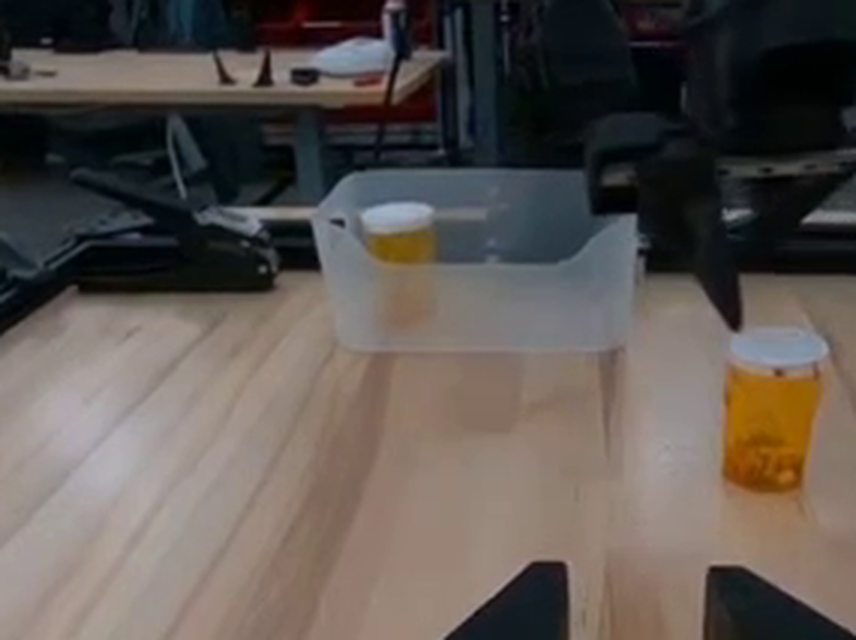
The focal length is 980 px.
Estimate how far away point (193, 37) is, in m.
3.06
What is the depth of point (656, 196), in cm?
42.8
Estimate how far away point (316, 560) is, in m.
0.40
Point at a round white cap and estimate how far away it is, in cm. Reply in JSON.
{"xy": [770, 350], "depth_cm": 43.3}
